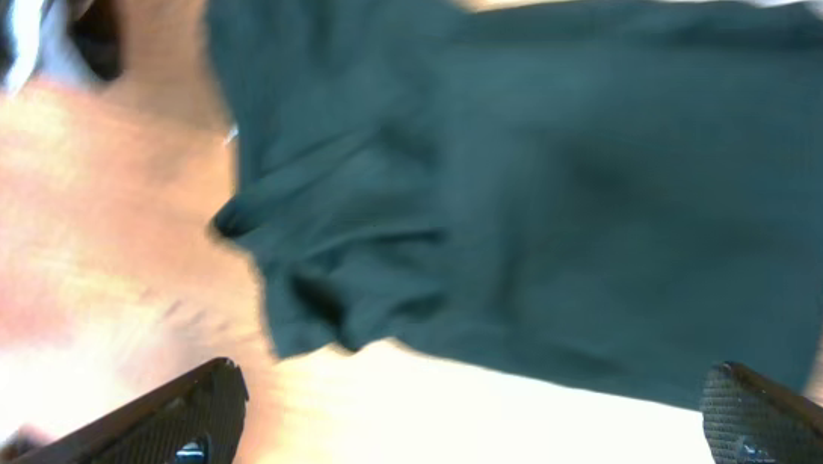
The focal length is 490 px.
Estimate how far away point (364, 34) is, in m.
0.309
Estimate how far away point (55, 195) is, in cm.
47.5
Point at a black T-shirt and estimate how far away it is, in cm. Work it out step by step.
Position in the image: (542, 198)
Endpoints: (503, 368), (552, 3)
Span in pixels = √((552 − 503)² + (368 − 3)²) = 368 px
Actual span ≈ 22.9 cm
Depth = focal length × actual span ÷ span in pixels = 490 × 22.9 ÷ 368 = 30.5 cm
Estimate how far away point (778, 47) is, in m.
0.230
